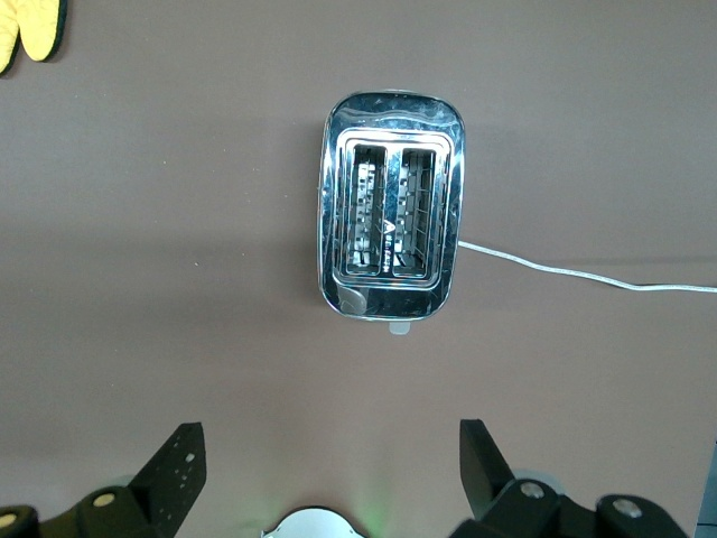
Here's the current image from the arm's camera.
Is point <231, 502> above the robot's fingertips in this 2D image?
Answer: No.
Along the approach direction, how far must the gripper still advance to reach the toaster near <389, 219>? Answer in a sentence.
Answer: Only counting the approach direction, the toaster near <389, 219> is forward of the fingertip plane by 0.327 m.
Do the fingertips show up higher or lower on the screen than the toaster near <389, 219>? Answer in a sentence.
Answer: The fingertips are lower in the shot.
